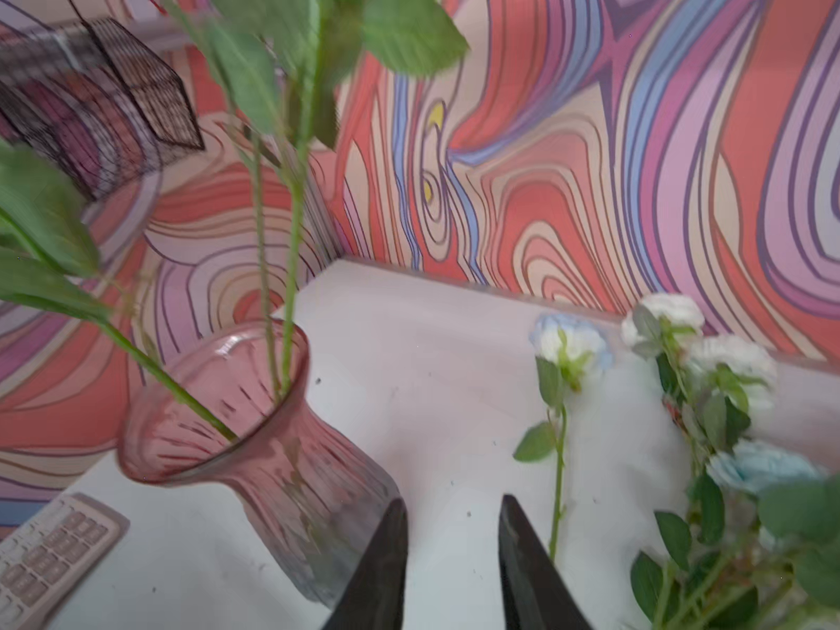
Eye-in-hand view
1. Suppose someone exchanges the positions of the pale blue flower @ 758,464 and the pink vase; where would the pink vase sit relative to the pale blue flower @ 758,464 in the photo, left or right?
right
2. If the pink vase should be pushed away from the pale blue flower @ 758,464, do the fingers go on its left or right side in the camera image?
right
